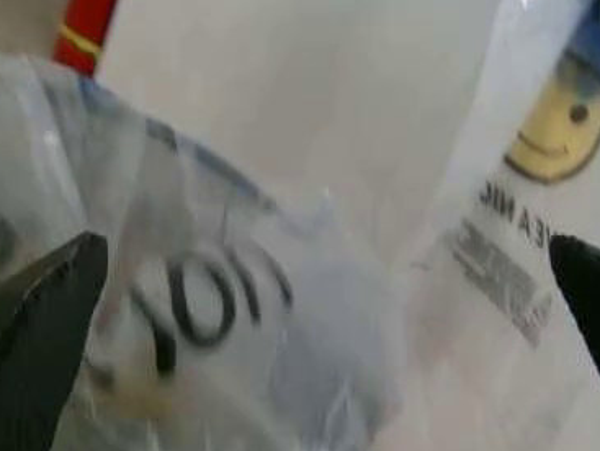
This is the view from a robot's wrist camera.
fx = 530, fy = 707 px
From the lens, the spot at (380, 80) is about 601 millimeters away.
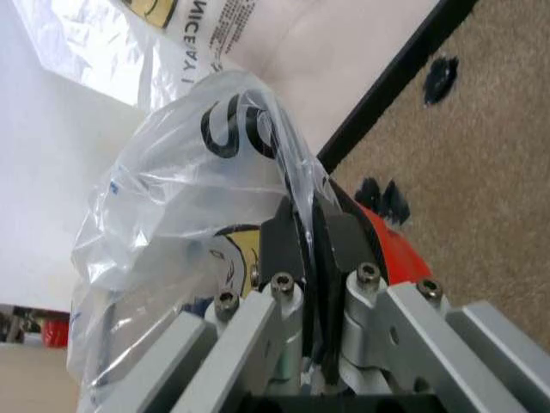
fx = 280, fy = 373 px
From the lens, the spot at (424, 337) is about 65 millimeters away.
